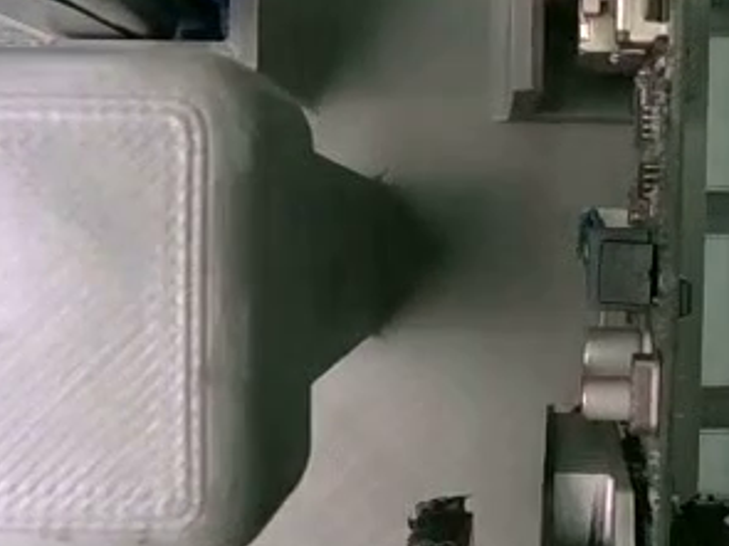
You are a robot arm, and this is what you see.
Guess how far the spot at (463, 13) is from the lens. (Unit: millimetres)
The spot at (463, 13) sits 188 mm from the camera.
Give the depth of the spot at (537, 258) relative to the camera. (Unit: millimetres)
Looking through the camera, the spot at (537, 258) is about 188 mm away.
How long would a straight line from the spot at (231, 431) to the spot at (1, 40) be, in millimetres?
A straight line from the spot at (231, 431) to the spot at (1, 40) would be 132 mm long.
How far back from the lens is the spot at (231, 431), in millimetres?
The spot at (231, 431) appears at a camera distance of 54 mm.
